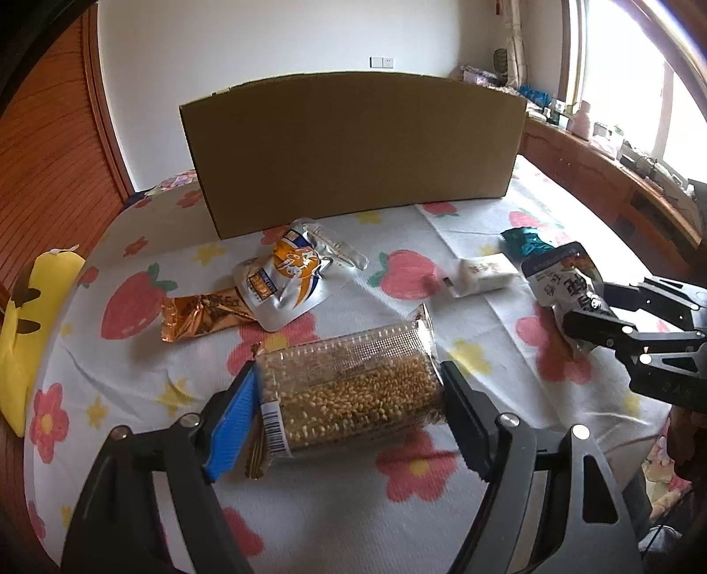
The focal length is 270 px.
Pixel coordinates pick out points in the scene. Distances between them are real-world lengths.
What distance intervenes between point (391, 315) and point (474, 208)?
0.534 ft

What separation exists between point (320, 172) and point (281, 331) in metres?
0.12

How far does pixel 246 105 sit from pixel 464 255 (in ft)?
0.62

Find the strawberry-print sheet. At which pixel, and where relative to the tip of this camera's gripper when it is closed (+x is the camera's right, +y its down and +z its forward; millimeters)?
(354, 508), offset (1, 54, -45)

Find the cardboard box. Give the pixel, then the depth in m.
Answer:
[354,155], 0.189 m

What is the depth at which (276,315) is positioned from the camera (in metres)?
0.15

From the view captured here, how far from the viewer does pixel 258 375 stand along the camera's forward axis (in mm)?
103

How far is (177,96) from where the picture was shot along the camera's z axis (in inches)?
44.67

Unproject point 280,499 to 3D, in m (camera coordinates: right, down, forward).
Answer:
(-0.030, 0.087, 0.088)

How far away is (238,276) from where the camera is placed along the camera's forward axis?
0.539 ft

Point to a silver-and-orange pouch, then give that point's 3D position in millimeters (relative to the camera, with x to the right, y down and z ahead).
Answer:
[287, 283], at (-38, -6, 161)

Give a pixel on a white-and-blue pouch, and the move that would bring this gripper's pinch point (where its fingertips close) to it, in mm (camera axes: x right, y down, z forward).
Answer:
(561, 283), offset (143, -41, 14)

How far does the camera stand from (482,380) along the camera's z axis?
0.12 metres

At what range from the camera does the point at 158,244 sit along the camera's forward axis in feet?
0.71

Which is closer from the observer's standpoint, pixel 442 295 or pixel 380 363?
pixel 380 363

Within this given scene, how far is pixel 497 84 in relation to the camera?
1273mm

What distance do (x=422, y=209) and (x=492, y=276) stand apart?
0.11m

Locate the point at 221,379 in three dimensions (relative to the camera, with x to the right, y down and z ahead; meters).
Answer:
(-0.069, 0.046, 0.127)

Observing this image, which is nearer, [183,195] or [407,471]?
[407,471]

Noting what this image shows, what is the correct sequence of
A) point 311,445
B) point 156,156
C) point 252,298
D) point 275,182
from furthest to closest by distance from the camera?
point 156,156
point 275,182
point 252,298
point 311,445

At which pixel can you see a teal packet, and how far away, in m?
(528,241), 0.183 m

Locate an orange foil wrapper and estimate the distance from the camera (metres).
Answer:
[199, 316], 0.140 metres

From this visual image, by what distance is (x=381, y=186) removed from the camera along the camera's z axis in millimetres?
217
